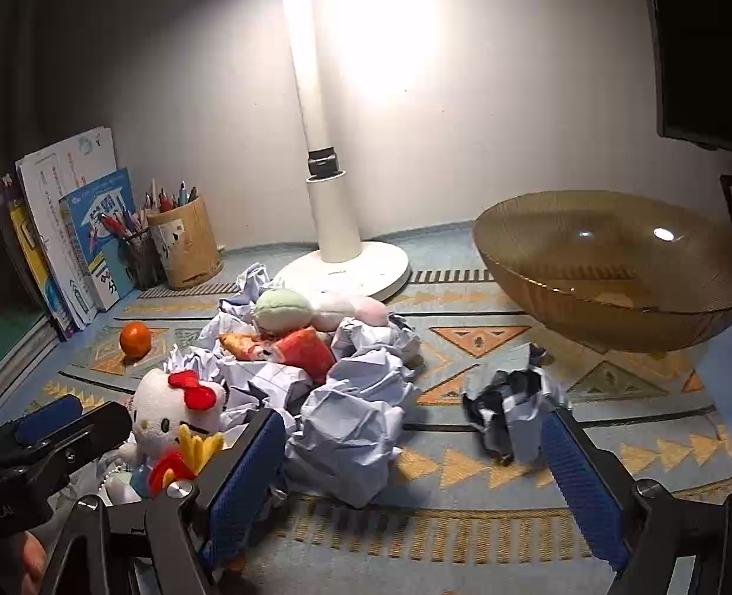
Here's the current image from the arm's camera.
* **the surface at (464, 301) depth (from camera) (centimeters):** 33.7
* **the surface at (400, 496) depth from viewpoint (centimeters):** 17.7
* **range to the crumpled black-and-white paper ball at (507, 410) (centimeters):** 16.8
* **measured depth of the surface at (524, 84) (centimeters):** 33.9
